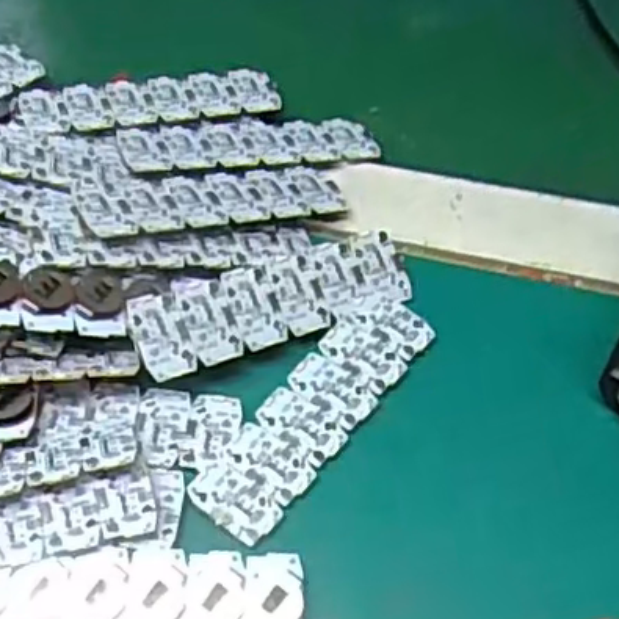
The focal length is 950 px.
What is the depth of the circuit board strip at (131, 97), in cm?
39.4
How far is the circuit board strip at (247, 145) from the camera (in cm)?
38.6
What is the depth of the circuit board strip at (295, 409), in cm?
32.7
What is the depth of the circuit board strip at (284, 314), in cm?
33.9
